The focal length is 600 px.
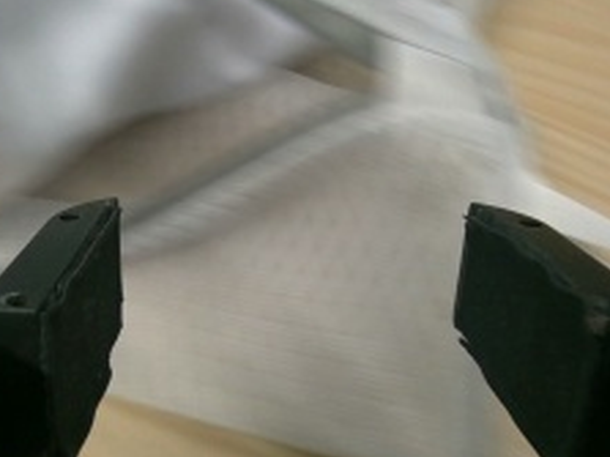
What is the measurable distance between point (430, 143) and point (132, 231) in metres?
0.09

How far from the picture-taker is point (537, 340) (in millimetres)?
83

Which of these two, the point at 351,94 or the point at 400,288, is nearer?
the point at 400,288

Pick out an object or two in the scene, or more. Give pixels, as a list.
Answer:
- mesh bag (242, 143)

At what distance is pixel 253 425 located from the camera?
14.4cm

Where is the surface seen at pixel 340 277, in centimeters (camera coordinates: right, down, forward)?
(0.9, 1.3, 16.2)

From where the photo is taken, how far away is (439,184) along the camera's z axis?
0.591ft

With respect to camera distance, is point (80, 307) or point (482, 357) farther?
point (482, 357)

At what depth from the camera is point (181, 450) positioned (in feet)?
0.46

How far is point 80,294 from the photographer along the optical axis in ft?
0.24

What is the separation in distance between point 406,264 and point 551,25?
0.11 m

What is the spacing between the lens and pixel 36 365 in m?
0.06

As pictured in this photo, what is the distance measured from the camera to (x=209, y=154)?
0.17 m

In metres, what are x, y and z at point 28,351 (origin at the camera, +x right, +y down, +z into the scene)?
(-0.030, 0.013, 0.062)

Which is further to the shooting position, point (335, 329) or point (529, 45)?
point (529, 45)

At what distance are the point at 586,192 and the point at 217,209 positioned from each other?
0.350ft

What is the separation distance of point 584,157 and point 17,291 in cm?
17.2

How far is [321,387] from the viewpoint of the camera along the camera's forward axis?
0.493 ft
